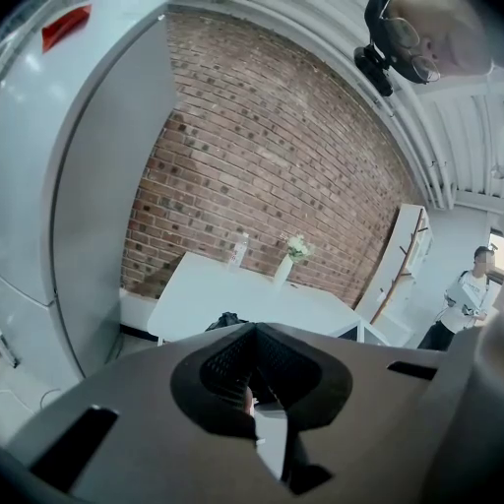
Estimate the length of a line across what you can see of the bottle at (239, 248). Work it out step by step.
Actual span ≈ 19.7 cm
Endpoints: (232, 268), (246, 233)
Span in pixels = √((246 - 232)² + (268 - 233)²) = 38 px
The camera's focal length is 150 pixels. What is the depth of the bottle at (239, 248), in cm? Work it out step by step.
Depth = focal length · actual span / span in pixels = 150 · 19.7 / 38 = 77.8 cm
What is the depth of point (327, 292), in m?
1.197
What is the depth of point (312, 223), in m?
0.984
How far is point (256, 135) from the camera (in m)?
0.712
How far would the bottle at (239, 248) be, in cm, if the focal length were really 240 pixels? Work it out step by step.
Depth = focal length · actual span / span in pixels = 240 · 19.7 / 38 = 124.4 cm
